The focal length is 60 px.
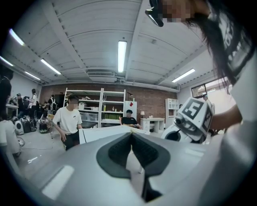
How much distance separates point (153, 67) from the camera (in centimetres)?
228.6

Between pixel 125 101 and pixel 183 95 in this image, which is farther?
pixel 183 95

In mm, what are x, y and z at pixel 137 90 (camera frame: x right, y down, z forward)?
(474, -708, 3503)

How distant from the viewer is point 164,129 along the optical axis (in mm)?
3357

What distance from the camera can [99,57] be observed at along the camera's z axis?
5.923ft

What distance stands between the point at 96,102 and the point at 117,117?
4.448 ft

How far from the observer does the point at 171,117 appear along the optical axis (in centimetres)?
346.8

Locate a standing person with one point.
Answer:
(69, 121)

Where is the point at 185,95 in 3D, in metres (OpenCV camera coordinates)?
(3.891, -0.498, 3.288)

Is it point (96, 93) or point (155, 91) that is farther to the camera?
point (155, 91)

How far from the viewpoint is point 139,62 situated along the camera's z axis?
2.082 meters

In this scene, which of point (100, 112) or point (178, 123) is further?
point (100, 112)

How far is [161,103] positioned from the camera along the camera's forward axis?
3638 mm

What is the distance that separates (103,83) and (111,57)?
1678 millimetres

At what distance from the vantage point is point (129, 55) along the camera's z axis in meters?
1.611

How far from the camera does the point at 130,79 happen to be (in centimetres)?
347.7

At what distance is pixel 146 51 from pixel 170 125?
3785mm

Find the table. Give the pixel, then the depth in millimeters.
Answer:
(100,133), 668 millimeters

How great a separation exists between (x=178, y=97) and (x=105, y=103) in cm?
502.2
